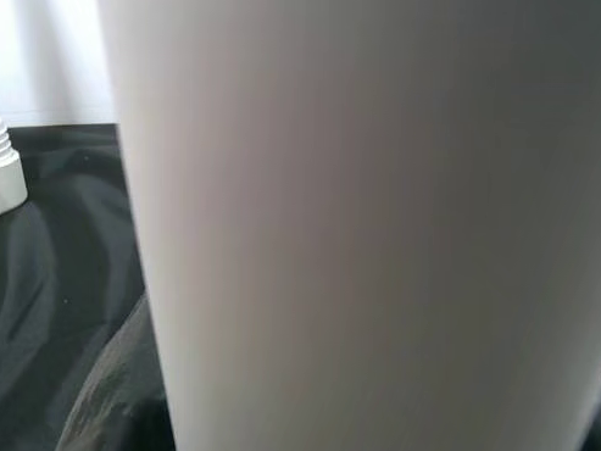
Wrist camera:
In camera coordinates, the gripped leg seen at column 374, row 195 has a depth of 4.2 centimeters.
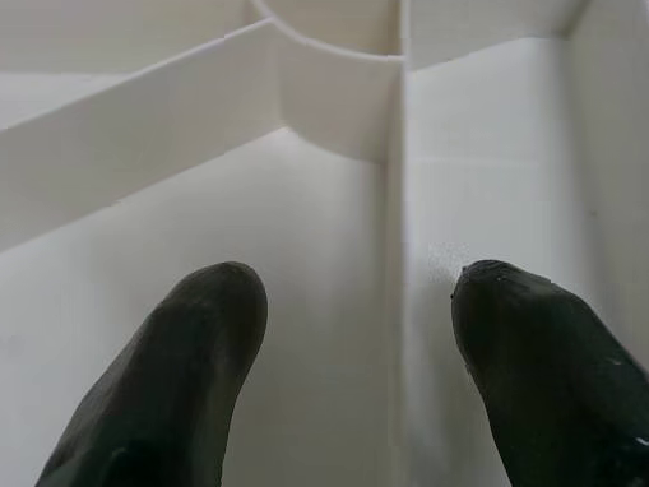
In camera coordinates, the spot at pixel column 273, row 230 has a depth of 13.3 centimeters.
